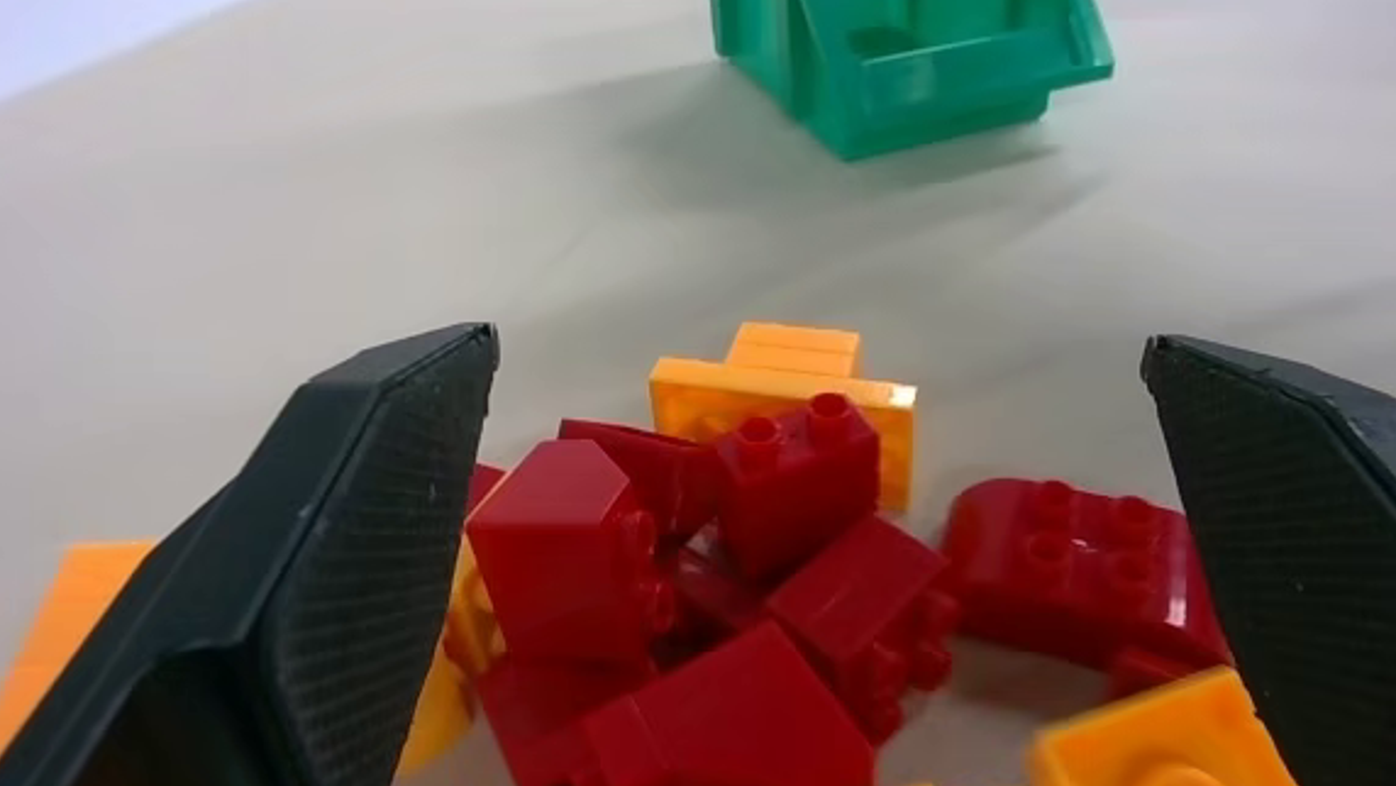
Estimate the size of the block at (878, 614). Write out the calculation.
Physical size ~ 3.2 cm
Edges: (826, 551), (936, 685)
Size in pixels = sqrt((936 - 826)**2 + (685 - 551)**2) = 173 px
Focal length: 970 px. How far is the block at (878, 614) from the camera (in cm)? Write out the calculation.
Distance from the camera = focal length * physical size / size in pixels = 970 * 3.2 / 173 = 17.9 cm
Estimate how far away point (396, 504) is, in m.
0.07
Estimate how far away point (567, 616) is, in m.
0.18
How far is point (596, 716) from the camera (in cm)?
15.4
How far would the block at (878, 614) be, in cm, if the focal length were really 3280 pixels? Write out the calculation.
Distance from the camera = focal length * physical size / size in pixels = 3280 * 3.2 / 173 = 60.7 cm
